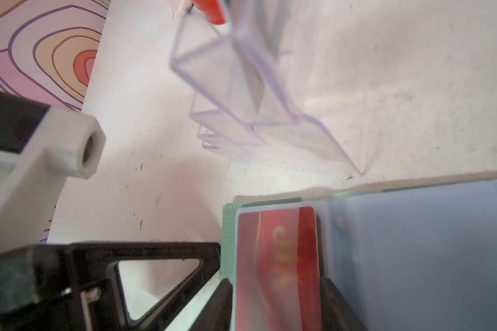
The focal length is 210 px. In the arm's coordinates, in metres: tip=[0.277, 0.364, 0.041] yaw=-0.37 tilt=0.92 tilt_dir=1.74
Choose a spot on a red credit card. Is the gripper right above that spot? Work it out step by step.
Red credit card: pixel (277, 244)
Where the gripper would land: (288, 283)
Gap right in the picture ≈ -0.006 m
Gap up in the picture ≈ 0.019 m
Picture right, in the arm's axes = (cos(yaw), sin(yaw)) = (cos(-0.37), sin(-0.37)) = (0.932, -0.362)
Picture up, in the arm's axes = (-sin(yaw), cos(yaw)) = (0.362, 0.932)
Move = gap right × picture right + gap up × picture up = -0.006 × (0.932, -0.362) + 0.019 × (0.362, 0.932) = (0.001, 0.020) m
New position = tip + move = (0.277, 0.364) + (0.001, 0.020) = (0.278, 0.384) m
Length of the move = √(0.001² + 0.020²) = 0.02002 m
Lined up (within 0.02 m)? 0.02002 ≥ 0.02, so no
